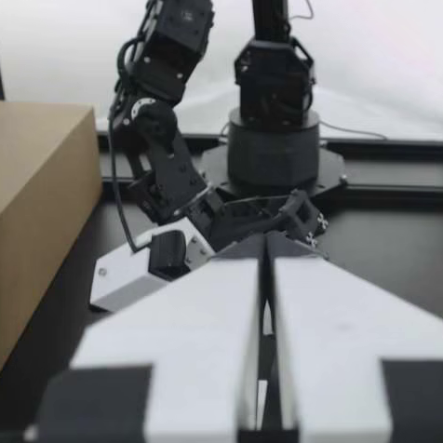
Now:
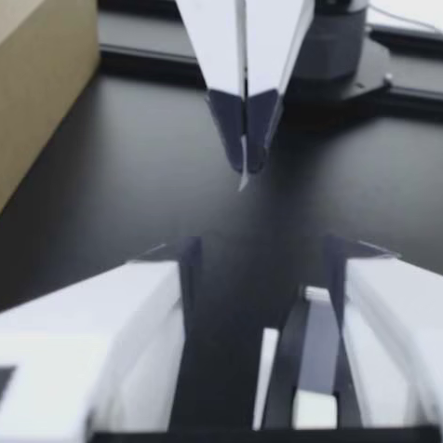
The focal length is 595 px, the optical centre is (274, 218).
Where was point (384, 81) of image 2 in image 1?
[341, 180]
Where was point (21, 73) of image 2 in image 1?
[45, 202]
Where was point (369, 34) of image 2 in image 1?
[325, 146]
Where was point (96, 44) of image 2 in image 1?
[99, 177]
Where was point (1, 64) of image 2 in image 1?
[31, 195]
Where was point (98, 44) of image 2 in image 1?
[101, 177]
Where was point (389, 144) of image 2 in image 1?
[351, 230]
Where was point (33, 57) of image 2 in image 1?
[52, 189]
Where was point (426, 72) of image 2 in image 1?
[377, 170]
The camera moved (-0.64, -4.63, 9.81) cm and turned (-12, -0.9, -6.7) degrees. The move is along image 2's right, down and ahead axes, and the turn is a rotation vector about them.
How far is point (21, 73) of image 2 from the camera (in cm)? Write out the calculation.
Match in image 1: (45, 202)
Lens distortion: small
Corrected for the turn = (45, 202) rotated by (12, 0.9, 6.7) degrees = (59, 48)
Shift in x = 59 - 21 = 38 px
Pixels from centre = 59 - 274 = -215 px
Depth = (focal length * move right - pixels from centre * move ahead) / shift = (595 * (-0.64) - (-215) * 9.81) / 38 = (-380.8 - (-2109.15)) / 38 = 1728.35 / 38 = 45.5 cm
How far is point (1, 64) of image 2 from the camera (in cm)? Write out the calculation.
Match in image 1: (31, 195)
Lens distortion: small
Corrected for the turn = (31, 195) rotated by (12, 0.9, 6.7) degrees = (45, 39)
Shift in x = 45 - 1 = 44 px
Pixels from centre = 45 - 274 = -229 px
Depth = (focal length * move right - pixels from centre * move ahead) / shift = (595 * (-0.64) - (-229) * 9.81) / 44 = (-380.8 - (-2246.49)) / 44 = 1865.69 / 44 = 42.4 cm
